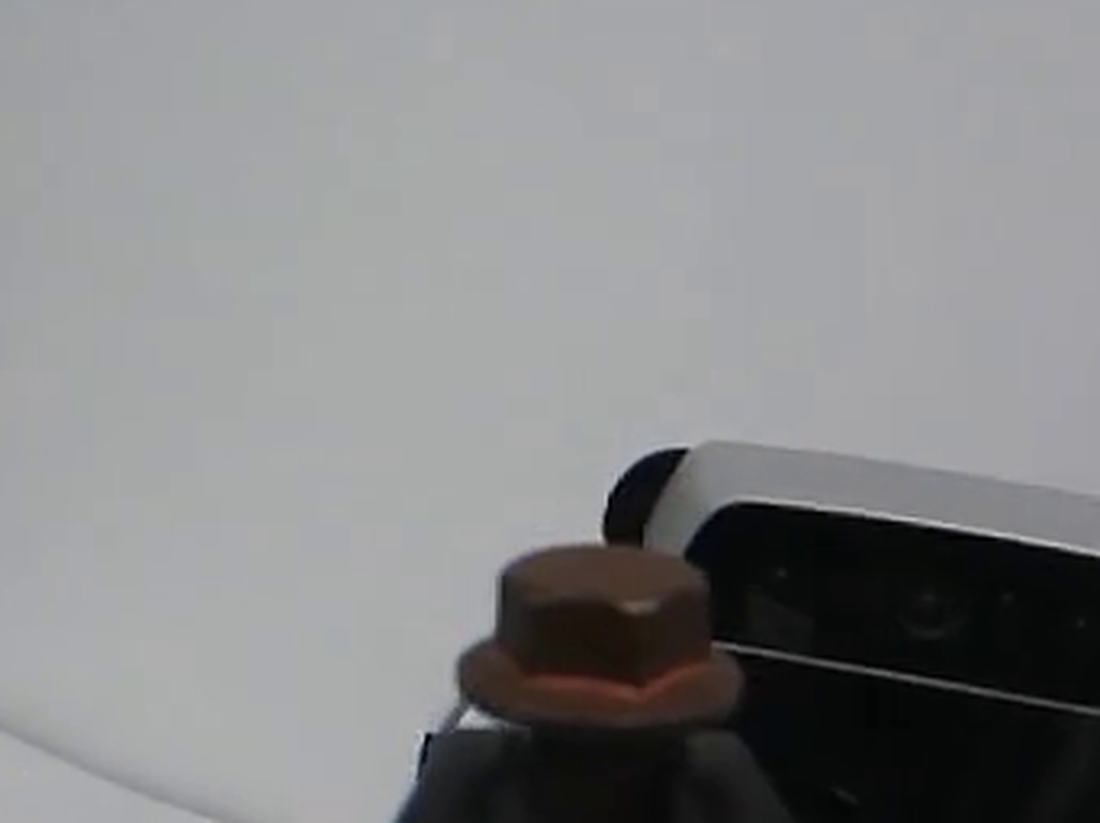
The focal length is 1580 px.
What does the bolt measure across?
Answer:
Roughly 1.6 centimetres
